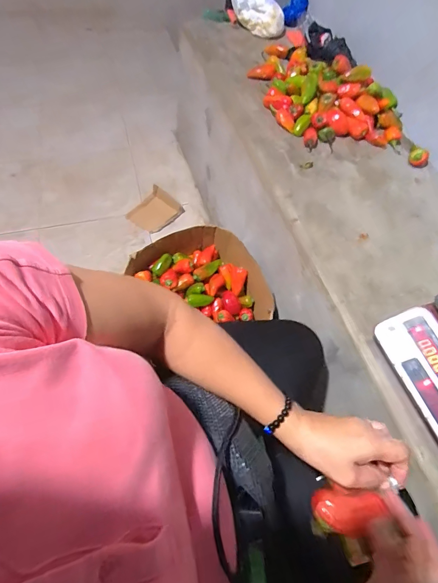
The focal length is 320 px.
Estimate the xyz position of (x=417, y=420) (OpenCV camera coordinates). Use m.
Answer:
(0.300, 0.193, 0.542)

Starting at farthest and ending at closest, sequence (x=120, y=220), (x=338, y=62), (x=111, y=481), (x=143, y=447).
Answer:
(x=120, y=220)
(x=338, y=62)
(x=143, y=447)
(x=111, y=481)

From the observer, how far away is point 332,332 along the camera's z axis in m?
0.66

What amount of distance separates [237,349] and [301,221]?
42.6 centimetres

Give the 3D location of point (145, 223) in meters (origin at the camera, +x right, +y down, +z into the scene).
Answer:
(-0.289, -0.271, 1.227)

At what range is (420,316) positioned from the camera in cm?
55.2

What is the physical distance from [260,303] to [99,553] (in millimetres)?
815

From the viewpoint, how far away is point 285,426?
1.254 ft

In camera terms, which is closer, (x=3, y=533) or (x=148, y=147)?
(x=3, y=533)

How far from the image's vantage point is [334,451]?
364mm

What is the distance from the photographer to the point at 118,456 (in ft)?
0.66

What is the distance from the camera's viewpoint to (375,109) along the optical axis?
85.6 cm

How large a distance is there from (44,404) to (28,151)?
148.1cm

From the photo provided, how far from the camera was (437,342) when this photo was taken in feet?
1.77

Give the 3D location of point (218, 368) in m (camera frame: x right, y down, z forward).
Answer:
(-0.002, 0.084, 0.372)

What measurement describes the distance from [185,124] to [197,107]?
4.49 inches

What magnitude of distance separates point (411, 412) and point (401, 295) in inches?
9.36

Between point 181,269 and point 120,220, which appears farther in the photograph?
point 120,220

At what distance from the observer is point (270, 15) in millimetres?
967

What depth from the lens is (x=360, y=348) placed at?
610 mm

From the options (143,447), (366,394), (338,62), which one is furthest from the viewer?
(338,62)

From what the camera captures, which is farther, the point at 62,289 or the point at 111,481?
the point at 62,289

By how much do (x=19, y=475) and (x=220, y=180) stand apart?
1.05 meters
